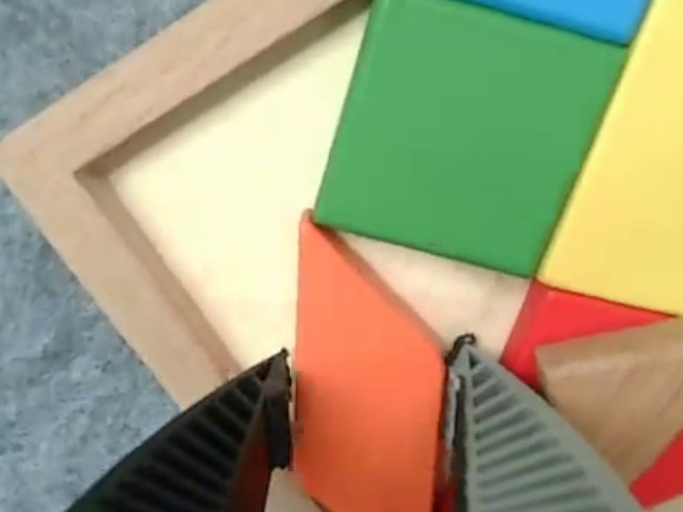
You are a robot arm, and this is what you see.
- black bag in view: NO.
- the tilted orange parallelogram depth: 11.8 cm.
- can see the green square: YES.
